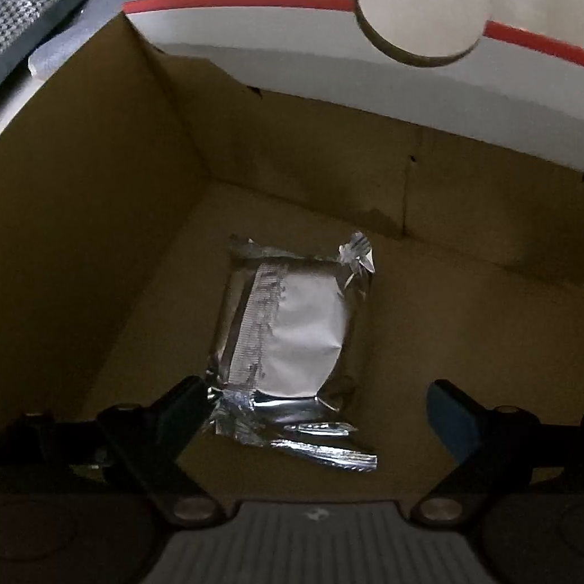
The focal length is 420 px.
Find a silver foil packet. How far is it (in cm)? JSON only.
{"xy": [279, 374], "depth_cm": 14.2}
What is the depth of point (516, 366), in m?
0.160
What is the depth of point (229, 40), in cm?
12.5
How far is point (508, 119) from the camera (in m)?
0.105
